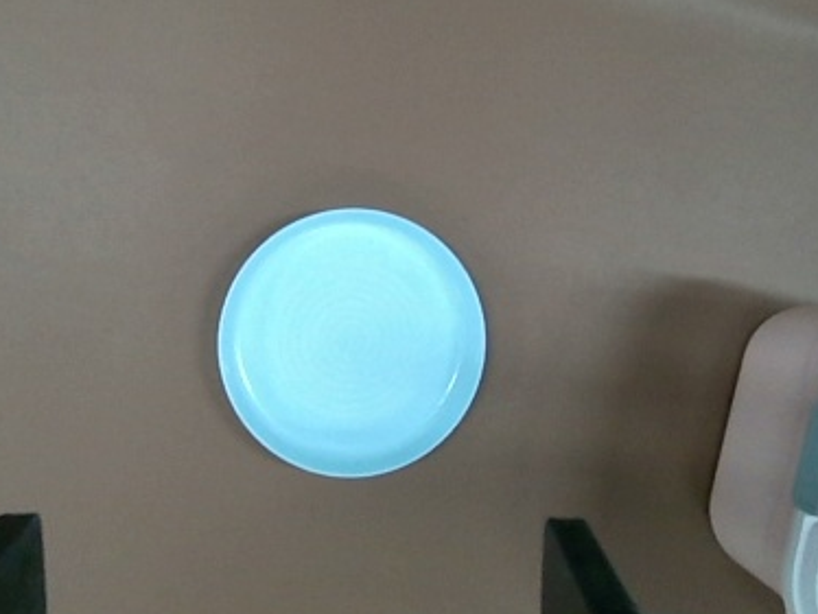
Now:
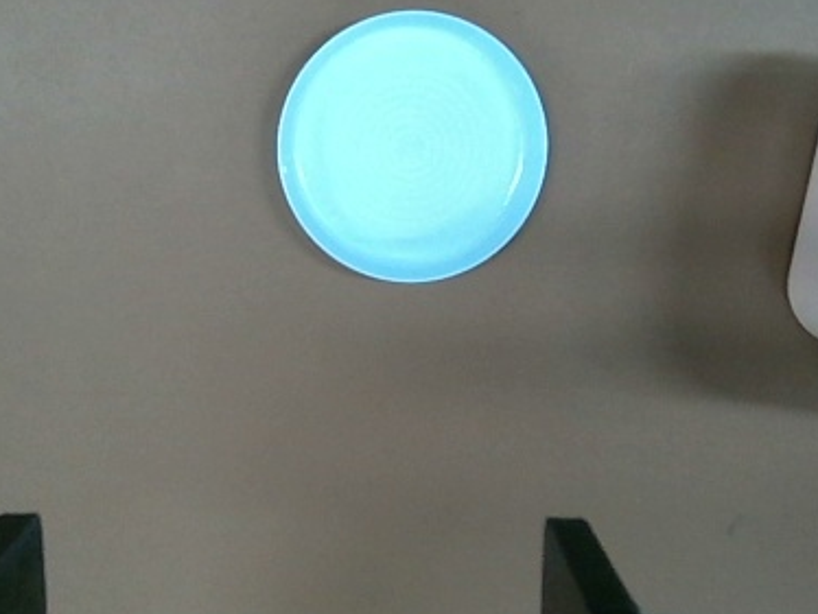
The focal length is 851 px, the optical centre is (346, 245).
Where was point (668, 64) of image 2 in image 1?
[603, 281]
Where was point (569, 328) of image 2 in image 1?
[495, 535]
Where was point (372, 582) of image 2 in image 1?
out of view
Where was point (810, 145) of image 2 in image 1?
[733, 369]
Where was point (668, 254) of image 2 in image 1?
[595, 466]
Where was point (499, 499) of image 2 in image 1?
out of view
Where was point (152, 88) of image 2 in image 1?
[99, 257]
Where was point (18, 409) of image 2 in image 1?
out of view
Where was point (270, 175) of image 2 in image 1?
[208, 353]
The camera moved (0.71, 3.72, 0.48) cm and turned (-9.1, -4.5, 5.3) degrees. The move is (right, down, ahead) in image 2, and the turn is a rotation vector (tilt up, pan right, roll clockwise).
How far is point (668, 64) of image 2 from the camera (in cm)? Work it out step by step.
Match in image 1: (603, 281)
Lens distortion: small
With the camera's turn undone = (603, 281) rotated by (9.1, 4.5, -5.3) degrees = (676, 117)
Shift in y = 117 - 64 = 53 px
Pixels from centre = 117 - 245 = -128 px
Depth = (focal length · move down - pixels from centre · move ahead) / shift = (851 · 3.72 - (-128) · 0.48) / 53 = (3165.72 - (-61.44)) / 53 = 3227.16 / 53 = 60.9 cm
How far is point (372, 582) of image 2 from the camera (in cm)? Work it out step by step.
Match in image 1: out of view, so can't triangulate
Depth ≈ 64.2 cm
